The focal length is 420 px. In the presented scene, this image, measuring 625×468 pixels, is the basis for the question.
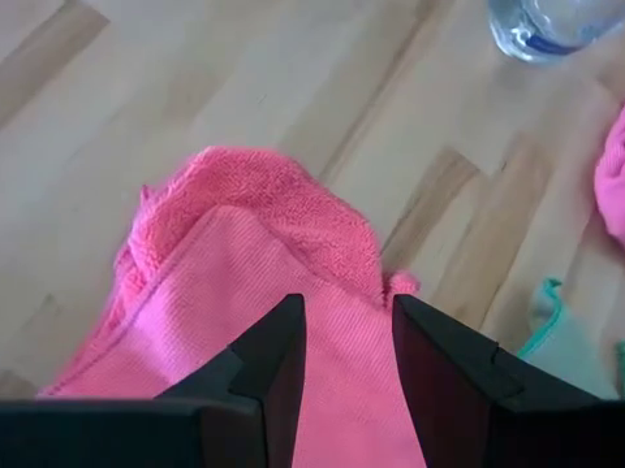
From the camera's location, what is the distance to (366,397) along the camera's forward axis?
0.22 meters

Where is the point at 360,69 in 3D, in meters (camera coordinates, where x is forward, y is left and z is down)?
(0.269, -0.030, -0.105)

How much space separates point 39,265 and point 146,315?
0.06 metres

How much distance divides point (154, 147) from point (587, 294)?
309 mm

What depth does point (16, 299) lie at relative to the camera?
196 mm

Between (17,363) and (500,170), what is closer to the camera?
(17,363)

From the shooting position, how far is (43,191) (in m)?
0.20

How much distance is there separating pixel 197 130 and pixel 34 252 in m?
0.10

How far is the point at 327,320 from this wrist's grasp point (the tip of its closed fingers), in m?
0.12

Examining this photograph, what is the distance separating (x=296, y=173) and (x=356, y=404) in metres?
0.13

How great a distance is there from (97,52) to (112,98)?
0.03m

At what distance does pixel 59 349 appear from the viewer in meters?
0.20

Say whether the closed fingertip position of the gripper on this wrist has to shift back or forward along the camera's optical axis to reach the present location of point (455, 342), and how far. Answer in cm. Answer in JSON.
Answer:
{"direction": "back", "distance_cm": 3.3}

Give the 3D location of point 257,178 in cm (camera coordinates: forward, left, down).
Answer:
(22.7, 3.0, -3.0)

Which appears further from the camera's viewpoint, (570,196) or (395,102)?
(570,196)

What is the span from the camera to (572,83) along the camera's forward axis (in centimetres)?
32.7

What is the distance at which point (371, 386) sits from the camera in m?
0.22

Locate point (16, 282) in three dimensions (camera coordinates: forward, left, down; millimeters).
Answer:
(197, 140, 23)

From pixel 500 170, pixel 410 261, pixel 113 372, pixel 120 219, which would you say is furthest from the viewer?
pixel 500 170

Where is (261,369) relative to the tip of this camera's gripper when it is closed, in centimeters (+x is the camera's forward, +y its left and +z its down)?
(-4.3, 1.8, 0.1)

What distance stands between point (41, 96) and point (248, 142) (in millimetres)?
105

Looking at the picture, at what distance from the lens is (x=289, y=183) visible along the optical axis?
0.780 ft

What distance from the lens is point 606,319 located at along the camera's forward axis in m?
0.31

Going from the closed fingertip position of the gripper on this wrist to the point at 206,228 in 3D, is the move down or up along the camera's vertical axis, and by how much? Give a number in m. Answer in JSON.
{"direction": "up", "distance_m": 0.023}

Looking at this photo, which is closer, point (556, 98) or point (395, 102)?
point (395, 102)

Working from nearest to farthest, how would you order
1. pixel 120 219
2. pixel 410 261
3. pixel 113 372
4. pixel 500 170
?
pixel 113 372 → pixel 120 219 → pixel 410 261 → pixel 500 170

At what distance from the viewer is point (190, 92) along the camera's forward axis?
0.23 meters
